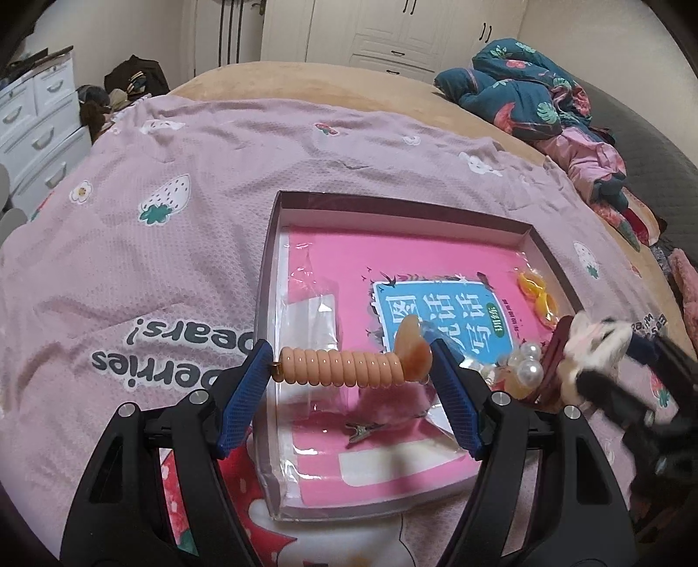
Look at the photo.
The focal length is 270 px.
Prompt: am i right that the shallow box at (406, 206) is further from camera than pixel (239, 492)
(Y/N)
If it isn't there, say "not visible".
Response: Y

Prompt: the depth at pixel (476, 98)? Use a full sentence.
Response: The image puts pixel (476, 98) at a depth of 86.5 cm.

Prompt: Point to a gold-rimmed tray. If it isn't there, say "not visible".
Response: not visible

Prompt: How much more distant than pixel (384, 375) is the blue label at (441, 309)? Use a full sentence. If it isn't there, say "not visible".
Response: The distance from the camera to the blue label at (441, 309) exceeds that to pixel (384, 375) by 9.8 cm.

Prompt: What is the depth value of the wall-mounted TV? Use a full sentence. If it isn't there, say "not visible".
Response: not visible

